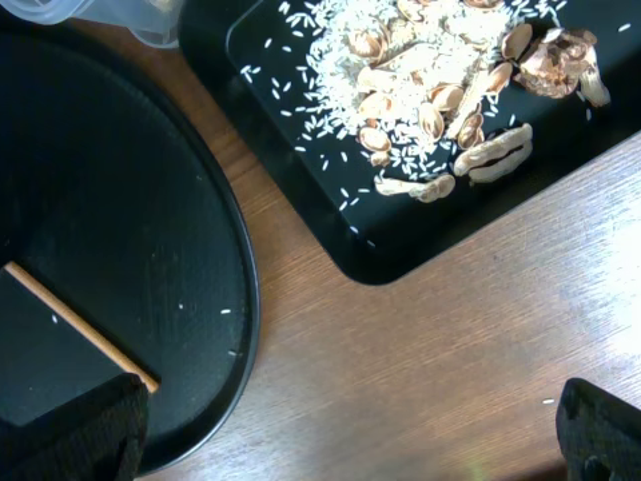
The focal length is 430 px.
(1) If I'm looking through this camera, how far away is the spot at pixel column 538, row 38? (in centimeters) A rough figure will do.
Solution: 23 centimeters
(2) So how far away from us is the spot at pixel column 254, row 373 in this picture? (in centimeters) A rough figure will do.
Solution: 34 centimeters
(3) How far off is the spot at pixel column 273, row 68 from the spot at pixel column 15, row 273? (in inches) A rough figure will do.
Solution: 10 inches
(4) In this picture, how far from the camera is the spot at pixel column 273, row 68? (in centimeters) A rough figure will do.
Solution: 26 centimeters
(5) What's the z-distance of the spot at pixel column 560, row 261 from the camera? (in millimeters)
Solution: 268 millimeters
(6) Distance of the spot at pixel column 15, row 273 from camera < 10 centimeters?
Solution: No
